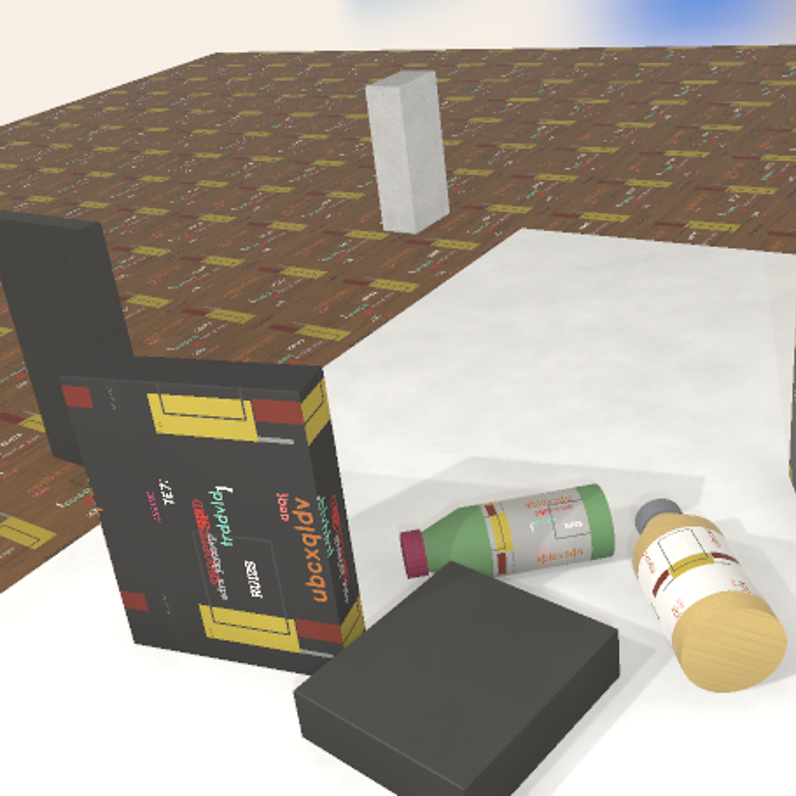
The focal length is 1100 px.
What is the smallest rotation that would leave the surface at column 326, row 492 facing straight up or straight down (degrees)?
About 89 degrees

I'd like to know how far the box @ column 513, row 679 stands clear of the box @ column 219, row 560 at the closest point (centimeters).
About 0.7cm

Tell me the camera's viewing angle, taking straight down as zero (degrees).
About 62 degrees

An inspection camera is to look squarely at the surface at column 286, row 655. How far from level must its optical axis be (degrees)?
About 0 degrees

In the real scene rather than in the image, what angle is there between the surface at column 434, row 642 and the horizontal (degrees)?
About 0 degrees

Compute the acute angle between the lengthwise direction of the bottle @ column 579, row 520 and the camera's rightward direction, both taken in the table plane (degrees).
About 9 degrees

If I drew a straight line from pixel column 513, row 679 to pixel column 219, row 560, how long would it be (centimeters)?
About 17.9cm

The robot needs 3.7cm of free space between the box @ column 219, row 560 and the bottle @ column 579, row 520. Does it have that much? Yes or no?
Yes

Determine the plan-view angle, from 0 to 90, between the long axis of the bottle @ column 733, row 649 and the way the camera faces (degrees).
About 2 degrees

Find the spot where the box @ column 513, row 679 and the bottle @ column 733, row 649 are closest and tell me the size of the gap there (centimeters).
About 2.6cm

